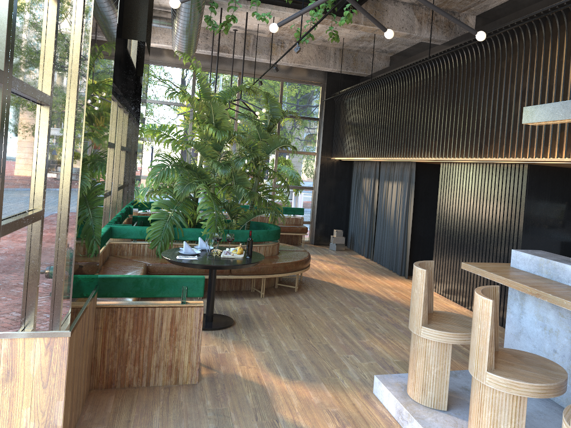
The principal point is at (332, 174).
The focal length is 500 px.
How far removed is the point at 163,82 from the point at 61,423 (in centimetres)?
882

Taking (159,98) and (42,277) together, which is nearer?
(42,277)

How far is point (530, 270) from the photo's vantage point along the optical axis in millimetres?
4132

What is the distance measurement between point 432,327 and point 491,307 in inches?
32.5

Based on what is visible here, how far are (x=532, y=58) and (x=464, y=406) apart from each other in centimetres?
352

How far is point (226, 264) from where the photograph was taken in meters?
4.94

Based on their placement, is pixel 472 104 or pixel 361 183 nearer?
pixel 472 104

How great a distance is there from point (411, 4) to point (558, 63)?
3.39 m

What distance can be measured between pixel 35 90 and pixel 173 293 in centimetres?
189

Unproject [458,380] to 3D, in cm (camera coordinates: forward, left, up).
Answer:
(403, -102, -168)

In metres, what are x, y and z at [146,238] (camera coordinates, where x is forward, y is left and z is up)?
(6.28, 2.36, -0.82)

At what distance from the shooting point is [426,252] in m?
8.91

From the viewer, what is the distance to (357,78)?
1168cm

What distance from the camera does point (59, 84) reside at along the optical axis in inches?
106

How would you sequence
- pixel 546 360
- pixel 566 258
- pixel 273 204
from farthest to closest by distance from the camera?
pixel 273 204, pixel 566 258, pixel 546 360

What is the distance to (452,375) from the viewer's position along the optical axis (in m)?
4.12

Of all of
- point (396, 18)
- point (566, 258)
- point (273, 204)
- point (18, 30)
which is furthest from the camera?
point (273, 204)

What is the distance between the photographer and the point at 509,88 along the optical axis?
5505 millimetres

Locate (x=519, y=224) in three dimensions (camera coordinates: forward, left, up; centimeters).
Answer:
(598, -226, -61)

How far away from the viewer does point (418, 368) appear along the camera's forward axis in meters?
3.59

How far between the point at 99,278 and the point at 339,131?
788 centimetres

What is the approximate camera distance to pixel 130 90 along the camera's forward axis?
648cm
